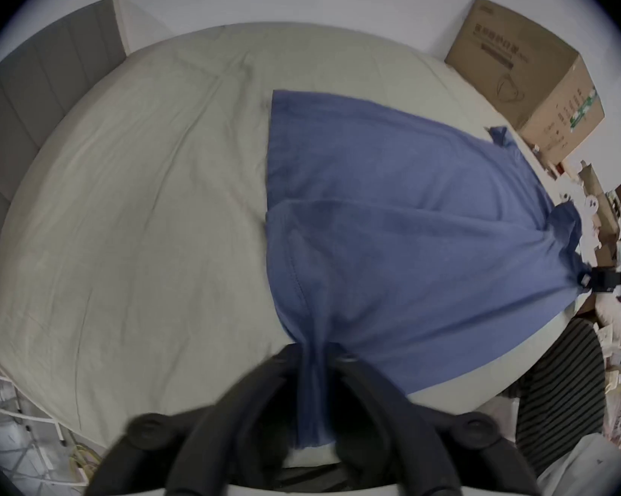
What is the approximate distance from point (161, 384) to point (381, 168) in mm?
270

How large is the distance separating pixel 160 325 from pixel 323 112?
10.88 inches

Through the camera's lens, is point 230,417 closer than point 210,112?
Yes

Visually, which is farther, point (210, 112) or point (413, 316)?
point (210, 112)

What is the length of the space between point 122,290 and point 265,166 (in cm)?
16.4

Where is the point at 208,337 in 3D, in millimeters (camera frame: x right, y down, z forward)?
(-70, 61, 127)

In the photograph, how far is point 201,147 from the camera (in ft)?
0.61

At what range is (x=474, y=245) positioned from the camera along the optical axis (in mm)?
187

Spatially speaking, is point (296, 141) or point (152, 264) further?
point (296, 141)

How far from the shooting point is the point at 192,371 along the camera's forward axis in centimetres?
11.6

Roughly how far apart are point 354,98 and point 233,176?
218 mm

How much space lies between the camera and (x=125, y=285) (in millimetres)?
128

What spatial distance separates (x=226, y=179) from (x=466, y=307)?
10.19 inches

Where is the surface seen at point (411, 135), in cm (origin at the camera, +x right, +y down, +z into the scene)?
(13.4, -15.1, 24.2)

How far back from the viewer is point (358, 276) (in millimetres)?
158

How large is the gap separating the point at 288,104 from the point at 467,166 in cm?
25.8

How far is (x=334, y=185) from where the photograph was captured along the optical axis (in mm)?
186

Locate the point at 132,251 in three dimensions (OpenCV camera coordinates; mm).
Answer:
(-149, 1, 139)

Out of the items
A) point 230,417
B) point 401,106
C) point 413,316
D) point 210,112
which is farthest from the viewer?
point 401,106

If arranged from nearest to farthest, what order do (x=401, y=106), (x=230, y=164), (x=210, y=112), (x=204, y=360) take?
1. (x=204, y=360)
2. (x=230, y=164)
3. (x=210, y=112)
4. (x=401, y=106)

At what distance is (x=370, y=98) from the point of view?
268 millimetres

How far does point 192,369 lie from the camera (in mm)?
116

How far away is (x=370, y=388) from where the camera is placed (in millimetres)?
61
